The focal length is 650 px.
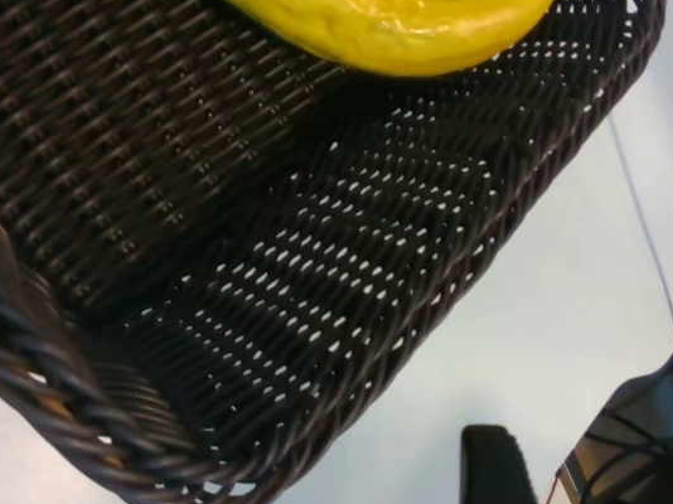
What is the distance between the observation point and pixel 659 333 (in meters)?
0.361

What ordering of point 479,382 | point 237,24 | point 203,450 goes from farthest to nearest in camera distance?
point 479,382 → point 237,24 → point 203,450

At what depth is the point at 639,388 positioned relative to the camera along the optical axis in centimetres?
35.4

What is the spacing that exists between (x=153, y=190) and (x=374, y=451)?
0.133m

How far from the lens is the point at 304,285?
0.552ft

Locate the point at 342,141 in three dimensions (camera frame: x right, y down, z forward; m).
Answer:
(0.002, -0.034, 0.200)

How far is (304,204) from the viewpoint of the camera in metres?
0.187

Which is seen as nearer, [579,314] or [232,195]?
[232,195]

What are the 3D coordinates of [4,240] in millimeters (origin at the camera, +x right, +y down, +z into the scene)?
(-77, -3, 153)

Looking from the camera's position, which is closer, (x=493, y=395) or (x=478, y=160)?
(x=478, y=160)

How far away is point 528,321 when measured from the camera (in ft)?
0.955

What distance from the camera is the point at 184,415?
147 mm

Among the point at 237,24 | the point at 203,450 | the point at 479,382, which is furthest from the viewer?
the point at 479,382

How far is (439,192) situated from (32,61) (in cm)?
10.6

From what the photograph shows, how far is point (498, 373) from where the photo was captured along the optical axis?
0.285 meters

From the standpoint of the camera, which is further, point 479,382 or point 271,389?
point 479,382

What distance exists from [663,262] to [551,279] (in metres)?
0.096

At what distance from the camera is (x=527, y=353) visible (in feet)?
0.964

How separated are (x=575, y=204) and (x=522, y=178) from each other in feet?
0.495

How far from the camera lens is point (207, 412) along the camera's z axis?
14.7 cm

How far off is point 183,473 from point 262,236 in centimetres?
7.5

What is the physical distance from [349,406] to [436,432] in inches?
5.34

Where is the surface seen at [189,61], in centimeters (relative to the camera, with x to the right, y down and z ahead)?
(-4.0, -5.2, 17.9)
